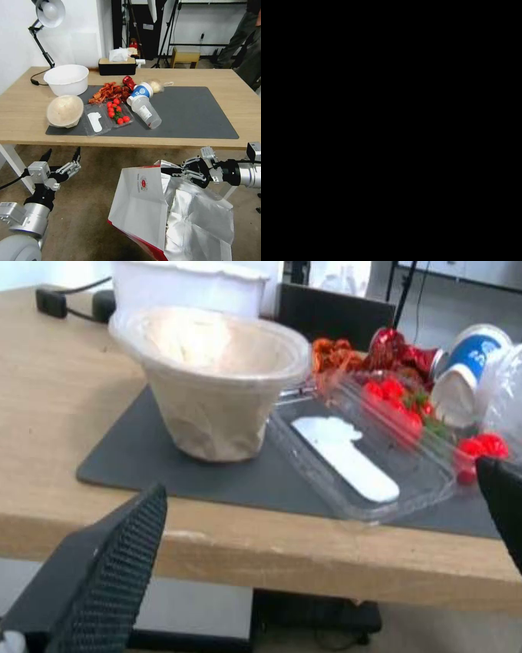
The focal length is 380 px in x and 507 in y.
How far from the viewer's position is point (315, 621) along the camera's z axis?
114.3 cm

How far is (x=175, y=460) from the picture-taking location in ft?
0.895

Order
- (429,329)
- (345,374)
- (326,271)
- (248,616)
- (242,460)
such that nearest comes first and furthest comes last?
(242,460), (345,374), (326,271), (248,616), (429,329)

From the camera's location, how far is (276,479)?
0.269 m

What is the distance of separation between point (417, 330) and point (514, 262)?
72.7cm

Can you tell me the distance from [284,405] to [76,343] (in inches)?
11.32

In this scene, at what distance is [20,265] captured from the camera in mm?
790

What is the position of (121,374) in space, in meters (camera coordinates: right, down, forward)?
(-0.150, -0.067, 0.415)

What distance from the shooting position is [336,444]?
32.3cm

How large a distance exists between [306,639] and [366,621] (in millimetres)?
194

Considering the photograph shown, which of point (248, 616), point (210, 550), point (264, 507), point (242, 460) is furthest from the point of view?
point (248, 616)

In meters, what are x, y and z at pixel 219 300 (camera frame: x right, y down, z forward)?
(-0.048, -0.141, 0.451)

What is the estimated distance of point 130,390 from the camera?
37.9cm

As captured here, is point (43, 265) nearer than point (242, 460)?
No

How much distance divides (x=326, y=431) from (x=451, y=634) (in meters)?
1.199

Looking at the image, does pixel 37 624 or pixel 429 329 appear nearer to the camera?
pixel 37 624

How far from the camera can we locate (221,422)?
0.242 meters

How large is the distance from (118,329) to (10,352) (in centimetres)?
26.3

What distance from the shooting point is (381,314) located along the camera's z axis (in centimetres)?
69.9

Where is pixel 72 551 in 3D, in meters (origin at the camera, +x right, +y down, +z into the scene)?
(-0.042, 0.016, 0.086)

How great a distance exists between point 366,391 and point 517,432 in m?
0.148

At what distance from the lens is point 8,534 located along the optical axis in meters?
0.208

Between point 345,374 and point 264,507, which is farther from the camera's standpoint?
point 345,374
